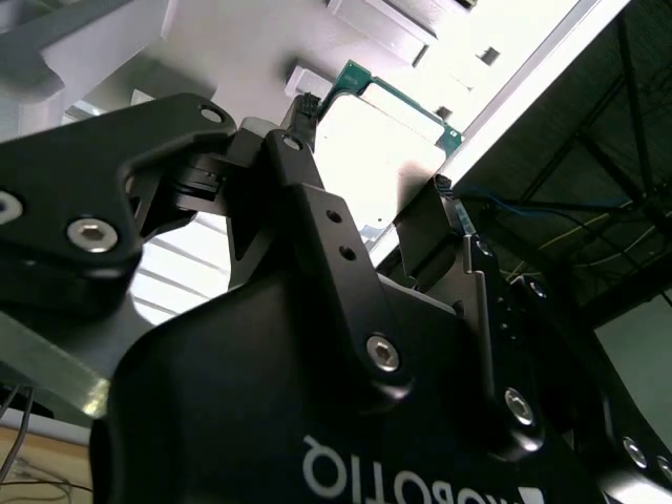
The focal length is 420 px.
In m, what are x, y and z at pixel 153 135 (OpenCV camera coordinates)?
(-0.039, -0.025, 0.089)

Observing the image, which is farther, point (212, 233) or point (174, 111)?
point (212, 233)

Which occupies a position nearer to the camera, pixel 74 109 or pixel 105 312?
pixel 105 312

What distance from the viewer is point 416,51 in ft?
0.71

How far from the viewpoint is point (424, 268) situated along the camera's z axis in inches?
5.73

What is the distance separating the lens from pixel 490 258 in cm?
12.0

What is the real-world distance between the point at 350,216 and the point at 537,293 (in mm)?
61

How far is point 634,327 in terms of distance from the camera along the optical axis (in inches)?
43.73

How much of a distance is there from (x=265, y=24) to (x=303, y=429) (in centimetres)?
21.7

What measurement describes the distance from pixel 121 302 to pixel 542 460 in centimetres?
8.2

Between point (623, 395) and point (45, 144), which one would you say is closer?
point (45, 144)

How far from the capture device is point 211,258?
1.087 feet

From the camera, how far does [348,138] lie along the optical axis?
0.14 meters

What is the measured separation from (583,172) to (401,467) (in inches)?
53.58

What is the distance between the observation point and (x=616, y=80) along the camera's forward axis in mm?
1014

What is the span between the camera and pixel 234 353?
0.07 m

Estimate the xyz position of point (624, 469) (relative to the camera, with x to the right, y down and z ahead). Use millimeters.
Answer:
(60, 45, 85)
